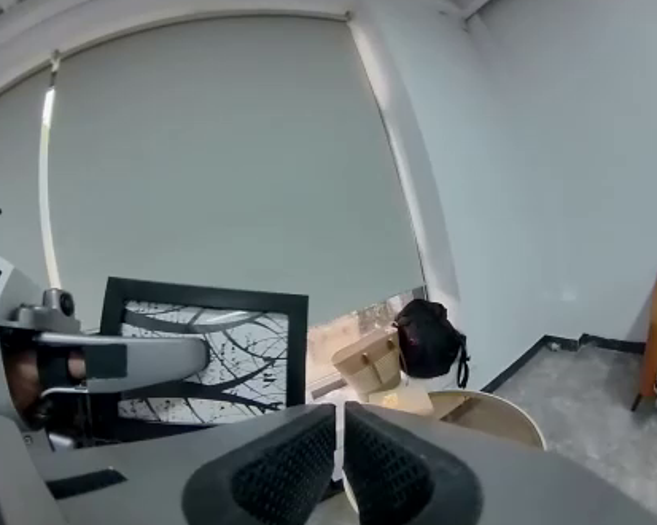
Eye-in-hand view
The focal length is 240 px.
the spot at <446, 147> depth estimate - 1189 mm.
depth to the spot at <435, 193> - 1162 mm.
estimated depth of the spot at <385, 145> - 1340 mm.
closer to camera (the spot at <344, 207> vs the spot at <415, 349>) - The spot at <415, 349>.
